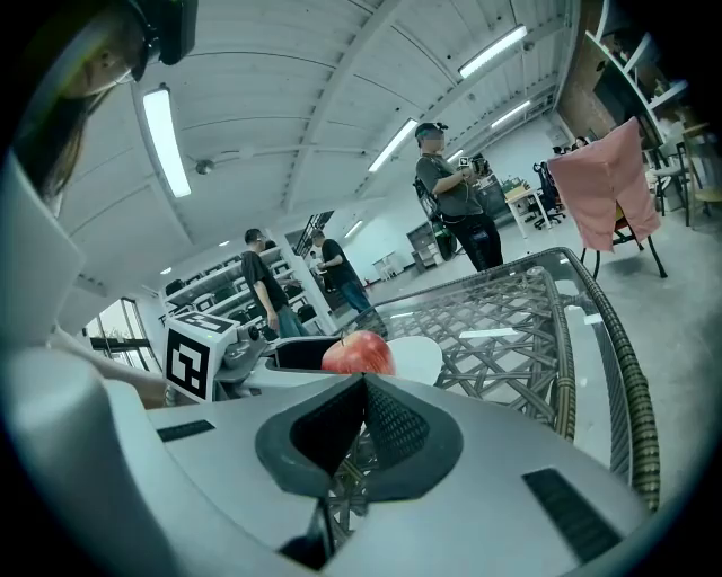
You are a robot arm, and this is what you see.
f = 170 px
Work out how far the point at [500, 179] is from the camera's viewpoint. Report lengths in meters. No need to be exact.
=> 4.2
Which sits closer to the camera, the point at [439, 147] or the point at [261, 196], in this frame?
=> point at [439, 147]
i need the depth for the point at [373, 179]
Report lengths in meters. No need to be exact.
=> 3.7
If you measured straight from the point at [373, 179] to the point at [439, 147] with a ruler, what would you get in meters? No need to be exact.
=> 3.1
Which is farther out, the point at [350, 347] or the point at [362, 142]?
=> point at [362, 142]
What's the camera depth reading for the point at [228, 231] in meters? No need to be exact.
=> 2.5
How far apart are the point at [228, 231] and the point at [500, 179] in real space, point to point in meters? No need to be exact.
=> 7.6
